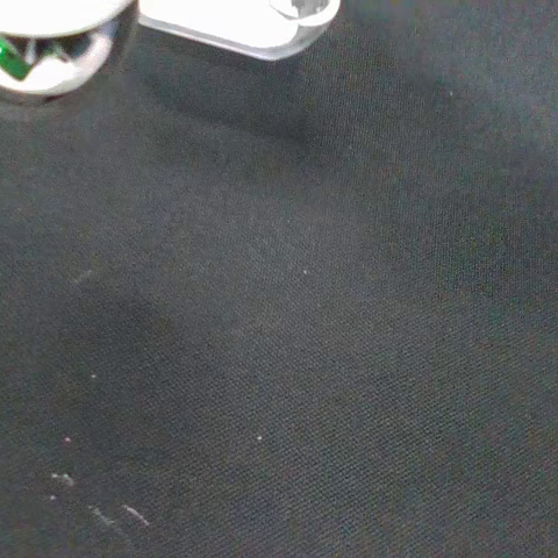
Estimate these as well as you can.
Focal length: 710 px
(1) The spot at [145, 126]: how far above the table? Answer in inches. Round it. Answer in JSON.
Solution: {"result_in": 0}
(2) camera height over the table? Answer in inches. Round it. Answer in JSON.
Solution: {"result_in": 6}
